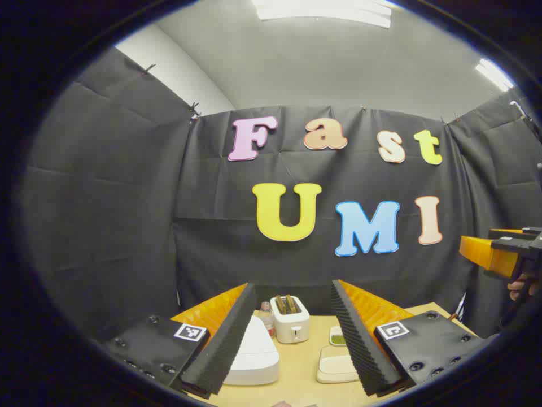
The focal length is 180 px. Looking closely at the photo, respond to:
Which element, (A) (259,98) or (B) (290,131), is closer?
(B) (290,131)

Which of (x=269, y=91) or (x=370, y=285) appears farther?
(x=269, y=91)

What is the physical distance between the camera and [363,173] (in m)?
0.922

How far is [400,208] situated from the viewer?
0.835m

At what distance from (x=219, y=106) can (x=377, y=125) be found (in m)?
2.454

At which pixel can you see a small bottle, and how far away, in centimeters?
[267,316], 62.8 centimeters

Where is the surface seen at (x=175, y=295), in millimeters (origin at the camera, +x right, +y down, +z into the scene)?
(-671, 689, 945)

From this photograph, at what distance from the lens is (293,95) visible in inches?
94.04

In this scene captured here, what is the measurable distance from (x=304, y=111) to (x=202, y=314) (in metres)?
1.302

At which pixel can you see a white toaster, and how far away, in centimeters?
[289,319], 57.0 centimeters

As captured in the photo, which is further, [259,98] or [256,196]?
[259,98]

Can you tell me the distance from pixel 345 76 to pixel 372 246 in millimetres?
2476

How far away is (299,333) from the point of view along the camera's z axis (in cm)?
54.6

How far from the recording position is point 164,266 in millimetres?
934

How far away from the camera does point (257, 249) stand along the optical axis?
0.983m

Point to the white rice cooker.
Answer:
[254,353]

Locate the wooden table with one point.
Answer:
(302, 362)

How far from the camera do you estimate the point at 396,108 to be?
1.919 meters

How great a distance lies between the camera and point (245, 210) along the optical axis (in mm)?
1038

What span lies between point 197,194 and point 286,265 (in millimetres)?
752

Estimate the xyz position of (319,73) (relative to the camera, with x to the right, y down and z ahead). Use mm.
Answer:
(595, -2074, 1816)
